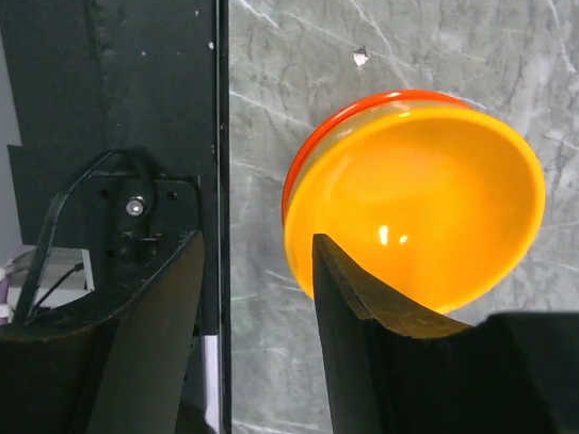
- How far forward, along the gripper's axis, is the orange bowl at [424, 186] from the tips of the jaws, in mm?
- 60 mm
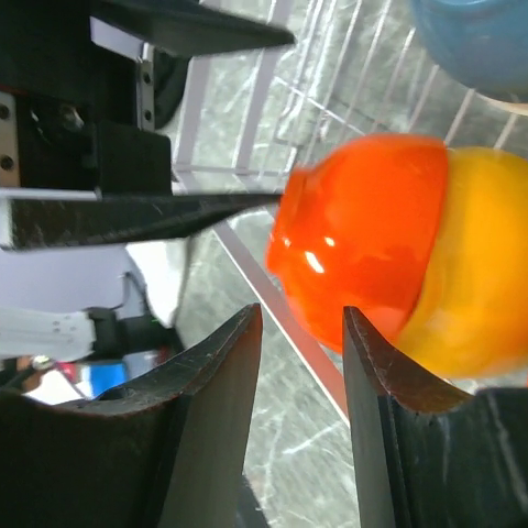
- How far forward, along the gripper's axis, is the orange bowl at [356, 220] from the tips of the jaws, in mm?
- 34 mm
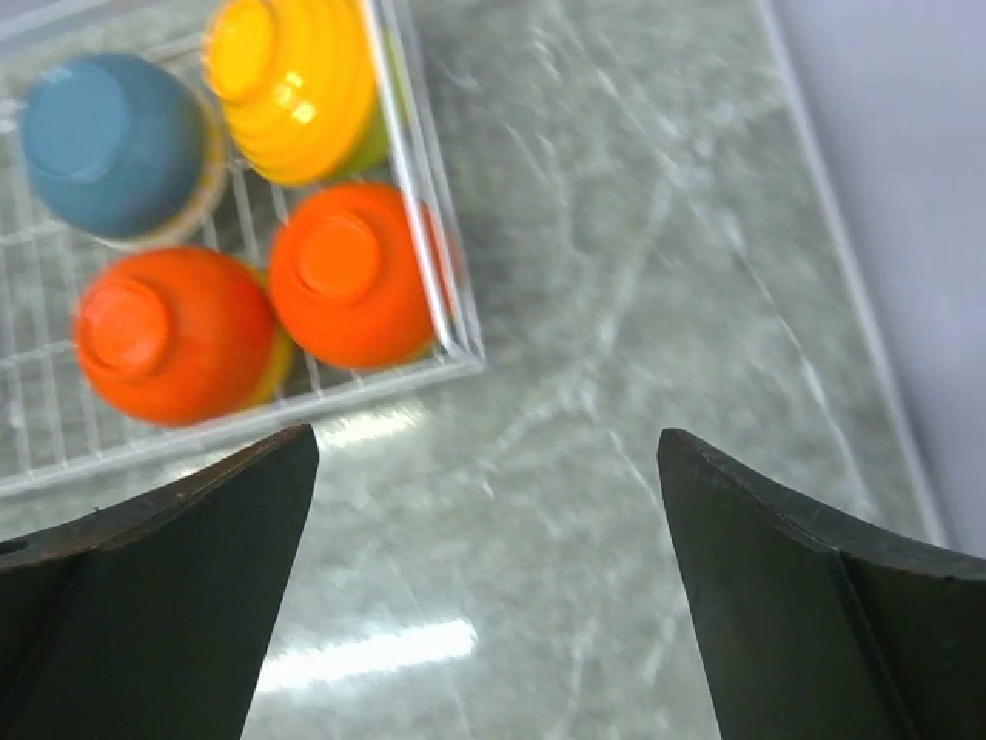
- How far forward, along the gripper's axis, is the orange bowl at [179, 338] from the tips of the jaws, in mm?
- 134 mm
